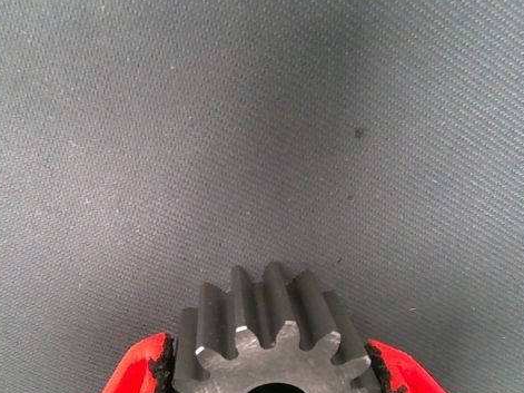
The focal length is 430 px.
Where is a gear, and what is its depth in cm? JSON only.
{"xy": [273, 363], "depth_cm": 7.7}
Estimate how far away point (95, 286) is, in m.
0.10
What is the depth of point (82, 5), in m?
0.07
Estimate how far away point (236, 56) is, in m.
0.08
